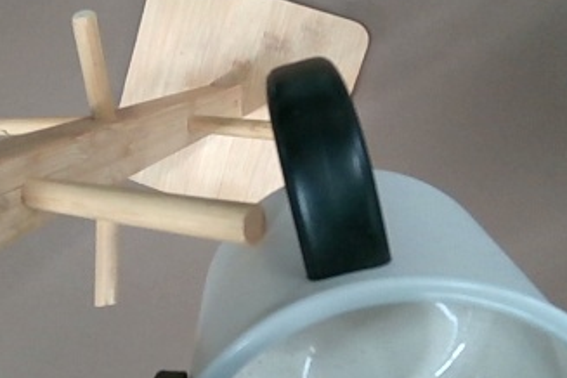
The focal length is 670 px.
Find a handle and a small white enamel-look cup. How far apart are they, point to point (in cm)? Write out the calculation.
Handle: at (319, 137), depth ≈ 12.1 cm
Small white enamel-look cup: at (427, 370), depth ≈ 20.4 cm
Offset across the image ≈ 7.9 cm
Depth offset = 20.4 - 12.1 = 8.3 cm
Total distance = sqrt(offset across the image^2 + depth offset^2) = sqrt(7.9^2 + 8.3^2) = 11.5 cm
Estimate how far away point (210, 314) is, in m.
0.151
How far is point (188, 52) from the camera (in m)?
0.483
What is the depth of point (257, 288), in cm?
13.9
